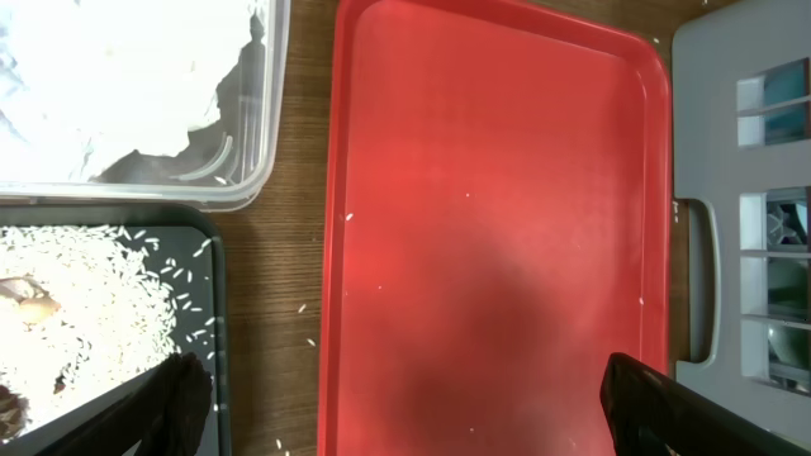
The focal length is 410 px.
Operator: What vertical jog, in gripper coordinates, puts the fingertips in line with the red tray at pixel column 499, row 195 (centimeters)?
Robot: 4.3 centimeters down
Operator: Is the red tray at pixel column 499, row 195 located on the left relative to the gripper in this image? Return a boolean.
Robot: False
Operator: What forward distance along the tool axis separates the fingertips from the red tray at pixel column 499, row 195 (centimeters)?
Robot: 22.3 centimeters
